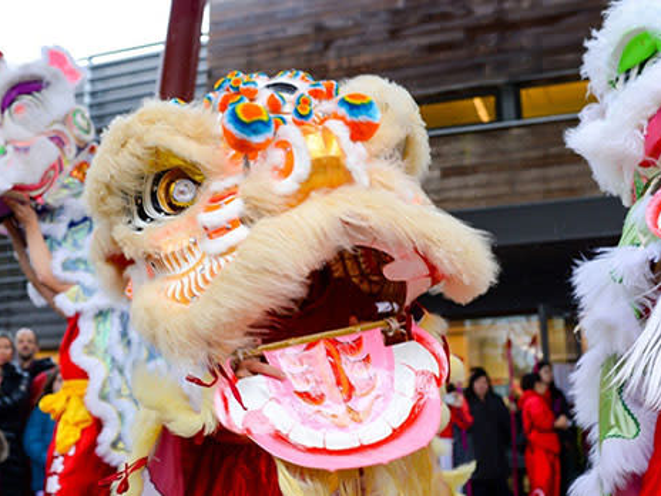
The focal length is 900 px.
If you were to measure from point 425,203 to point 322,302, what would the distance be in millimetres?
344

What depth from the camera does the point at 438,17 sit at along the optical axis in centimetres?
733

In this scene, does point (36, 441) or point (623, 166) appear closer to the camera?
point (623, 166)

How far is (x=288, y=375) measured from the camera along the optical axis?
1.84 m

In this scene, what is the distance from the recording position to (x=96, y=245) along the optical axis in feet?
7.27

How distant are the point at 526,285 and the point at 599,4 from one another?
2381 millimetres

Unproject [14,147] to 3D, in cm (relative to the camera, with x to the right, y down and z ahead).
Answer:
(-120, -38, 340)

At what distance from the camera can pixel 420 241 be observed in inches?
71.3

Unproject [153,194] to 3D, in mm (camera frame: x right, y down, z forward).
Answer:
(-408, -123, 2057)

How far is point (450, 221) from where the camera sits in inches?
74.1

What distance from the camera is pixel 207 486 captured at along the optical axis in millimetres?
1992

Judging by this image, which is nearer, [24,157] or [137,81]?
[24,157]

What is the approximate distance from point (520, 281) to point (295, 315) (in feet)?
19.7

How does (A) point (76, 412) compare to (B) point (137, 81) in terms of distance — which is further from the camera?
(B) point (137, 81)

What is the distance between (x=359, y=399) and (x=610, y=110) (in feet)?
2.99

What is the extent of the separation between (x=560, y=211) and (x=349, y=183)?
205 inches

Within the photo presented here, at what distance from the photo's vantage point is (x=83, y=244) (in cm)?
338

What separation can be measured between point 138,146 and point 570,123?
5951 millimetres

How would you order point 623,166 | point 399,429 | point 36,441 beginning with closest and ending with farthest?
point 399,429 → point 623,166 → point 36,441

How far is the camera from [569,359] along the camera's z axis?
24.9ft

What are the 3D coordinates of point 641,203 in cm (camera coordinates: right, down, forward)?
(71, -10, 208)

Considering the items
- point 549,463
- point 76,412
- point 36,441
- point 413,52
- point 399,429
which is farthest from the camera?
point 413,52

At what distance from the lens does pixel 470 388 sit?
20.3ft
